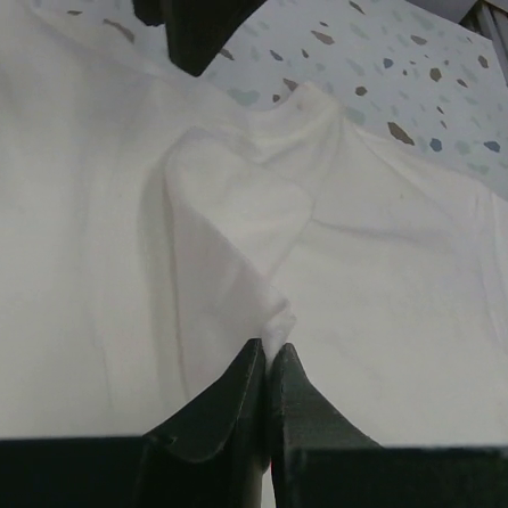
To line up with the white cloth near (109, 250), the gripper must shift left.
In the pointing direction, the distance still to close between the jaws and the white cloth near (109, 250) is 0.071 m.
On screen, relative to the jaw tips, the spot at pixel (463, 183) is higher.
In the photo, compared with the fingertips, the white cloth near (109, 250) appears higher.
